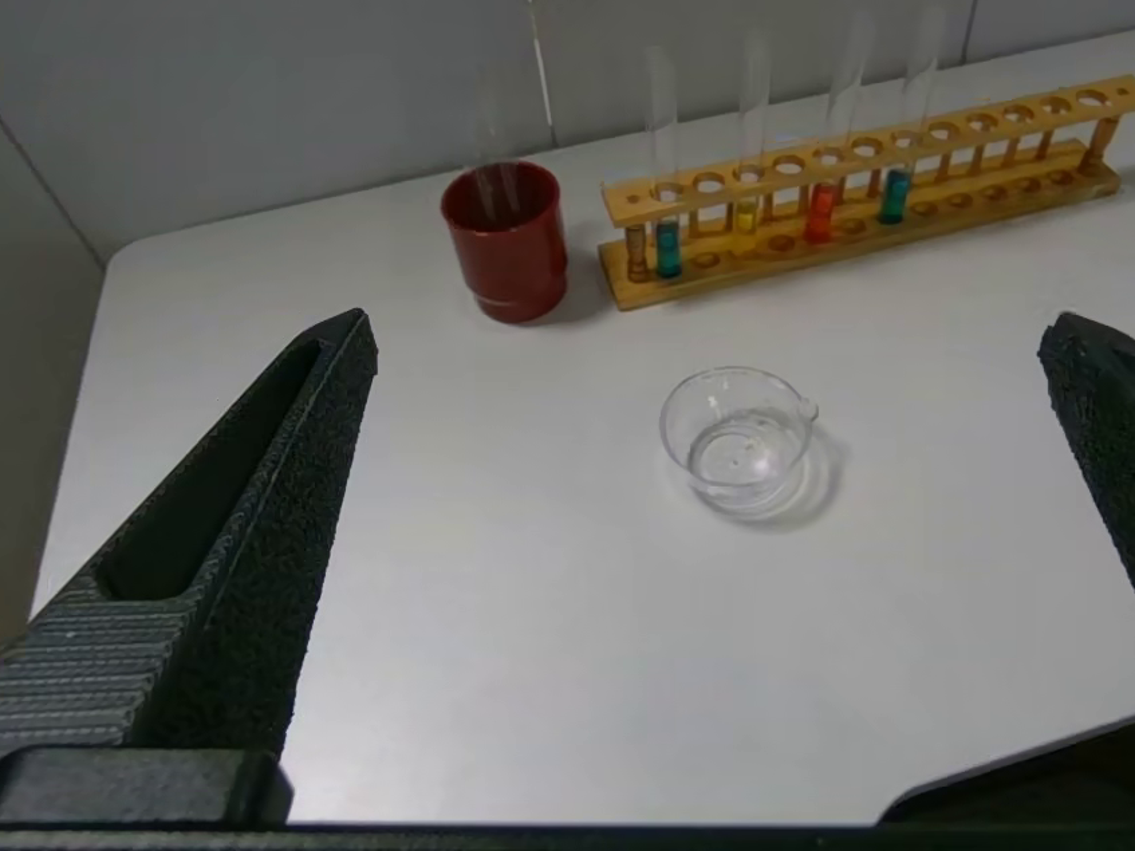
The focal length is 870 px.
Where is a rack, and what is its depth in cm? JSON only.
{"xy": [862, 232], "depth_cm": 64.7}
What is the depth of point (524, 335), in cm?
61.6
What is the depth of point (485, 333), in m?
0.62
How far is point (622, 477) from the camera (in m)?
0.53
